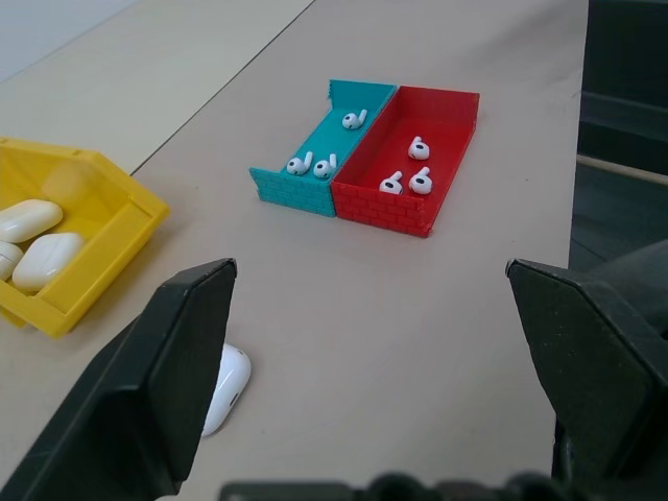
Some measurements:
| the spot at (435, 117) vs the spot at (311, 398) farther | spot at (435, 117) |
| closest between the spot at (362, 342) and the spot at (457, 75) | spot at (362, 342) |
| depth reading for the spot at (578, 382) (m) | 0.075 |
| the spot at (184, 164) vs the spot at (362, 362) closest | spot at (362, 362) |
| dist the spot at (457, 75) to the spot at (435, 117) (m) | 0.085 |
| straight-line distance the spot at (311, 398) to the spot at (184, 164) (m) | 0.266 |
